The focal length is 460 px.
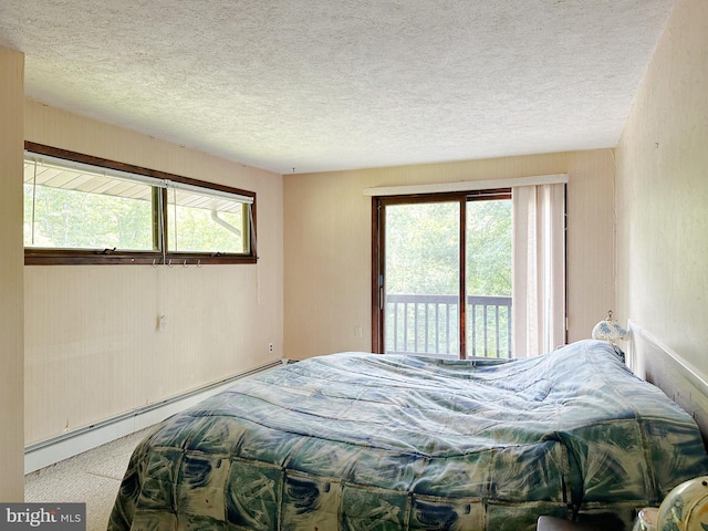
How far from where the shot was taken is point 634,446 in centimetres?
137

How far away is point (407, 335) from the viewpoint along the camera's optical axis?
16.8 feet

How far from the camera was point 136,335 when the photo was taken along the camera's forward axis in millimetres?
3660

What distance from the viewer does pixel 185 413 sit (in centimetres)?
208

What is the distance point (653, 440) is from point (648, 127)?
182 centimetres

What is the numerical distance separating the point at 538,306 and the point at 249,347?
301 centimetres

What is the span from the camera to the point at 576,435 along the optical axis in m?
1.45

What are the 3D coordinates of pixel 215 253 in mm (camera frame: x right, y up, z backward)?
(-1370, 115, -4516)

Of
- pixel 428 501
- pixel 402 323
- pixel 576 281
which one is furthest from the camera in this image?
pixel 402 323

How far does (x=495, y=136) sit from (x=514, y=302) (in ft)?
5.34

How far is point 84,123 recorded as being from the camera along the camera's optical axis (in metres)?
3.25

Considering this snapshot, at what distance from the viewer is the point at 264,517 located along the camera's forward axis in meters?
1.62

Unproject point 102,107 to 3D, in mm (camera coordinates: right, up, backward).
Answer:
(-1689, 1058, -3070)

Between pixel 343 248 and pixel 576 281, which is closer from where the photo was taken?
pixel 576 281

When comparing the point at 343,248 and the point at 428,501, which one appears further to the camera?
the point at 343,248

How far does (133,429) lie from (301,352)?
2.22m

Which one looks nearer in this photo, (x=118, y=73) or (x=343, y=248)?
(x=118, y=73)

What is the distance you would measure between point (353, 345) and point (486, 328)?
148 centimetres

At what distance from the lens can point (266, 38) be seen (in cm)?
211

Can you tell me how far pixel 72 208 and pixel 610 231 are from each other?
4.44m

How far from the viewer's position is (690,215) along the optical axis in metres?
1.63

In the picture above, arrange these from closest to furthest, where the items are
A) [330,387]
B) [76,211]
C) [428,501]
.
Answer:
1. [428,501]
2. [330,387]
3. [76,211]

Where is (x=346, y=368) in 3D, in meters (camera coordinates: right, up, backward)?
(-0.04, -0.64, -2.85)
